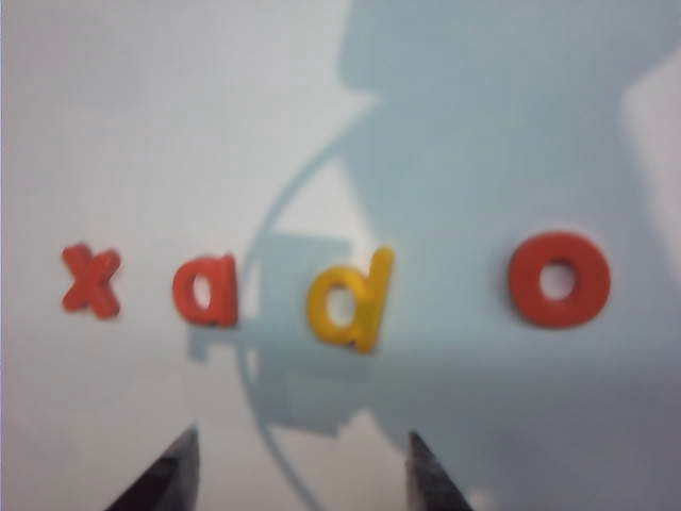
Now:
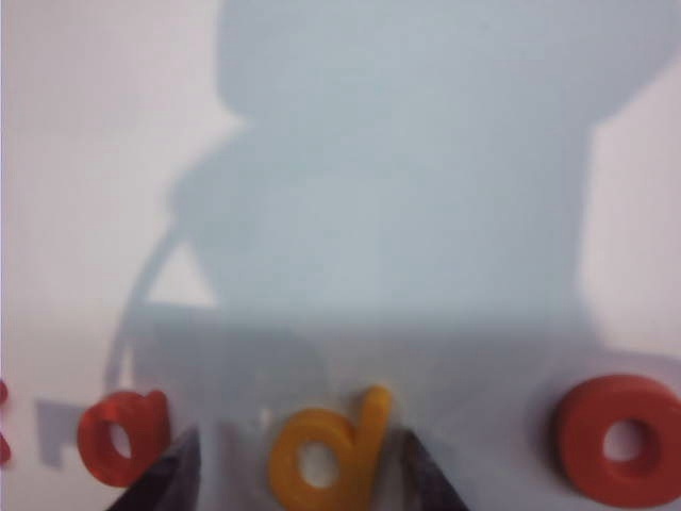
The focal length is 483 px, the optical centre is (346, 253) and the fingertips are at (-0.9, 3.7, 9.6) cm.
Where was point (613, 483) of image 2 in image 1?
[547, 306]
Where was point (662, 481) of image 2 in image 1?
[583, 305]
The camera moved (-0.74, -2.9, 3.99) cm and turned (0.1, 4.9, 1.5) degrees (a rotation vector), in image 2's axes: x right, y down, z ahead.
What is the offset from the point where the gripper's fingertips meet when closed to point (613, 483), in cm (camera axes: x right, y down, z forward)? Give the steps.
In image 1: (547, 306)
Lens distortion: small
With the camera's turn undone = (547, 306) rotated by (-0.1, -4.9, -1.5) degrees = (501, 301)
Shift in y = 301 - 483 = -182 px
Pixels from centre = 301 - 253 = 48 px
Depth = (focal length · move down - pixels from centre · move ahead) / shift = (483 · (-2.9) - 48 · 3.99) / (-182) = (-1400.7 - 191.52) / (-182) = -1592.22 / (-182) = 8.7 cm
Right of the camera = (x - centre x) · depth / focal length = (613 - 346) · 8.7 / 483 = 4.8 cm
Down from the camera = (y - centre y) · depth / focal length = (483 - 253) · 8.7 / 483 = 4.1 cm
From the fingertips = (right, down, depth) - fingertips = (4.8, 4.1, 8.7) - (-0.9, 3.7, 9.6) = (5.7, 0.4, -0.9) cm
Between the fingers? no
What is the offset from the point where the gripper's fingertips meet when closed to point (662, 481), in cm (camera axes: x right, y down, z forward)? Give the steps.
In image 1: (583, 305)
Lens distortion: small
With the camera's turn undone = (583, 305) rotated by (-0.1, -4.9, -1.5) degrees = (535, 298)
Shift in y = 298 - 481 = -183 px
Pixels from centre = 298 - 253 = 45 px
Depth = (focal length · move down - pixels from centre · move ahead) / shift = (483 · (-2.9) - 45 · 3.99) / (-183) = (-1400.7 - 179.55) / (-183) = -1580.25 / (-183) = 8.6 cm
Right of the camera = (x - centre x) · depth / focal length = (662 - 346) · 8.6 / 483 = 5.6 cm
Down from the camera = (y - centre y) · depth / focal length = (481 - 253) · 8.6 / 483 = 4.1 cm
From the fingertips = (right, down, depth) - fingertips = (5.6, 4.1, 8.6) - (-0.9, 3.7, 9.6) = (6.5, 0.4, -1.0) cm
Between the fingers? no
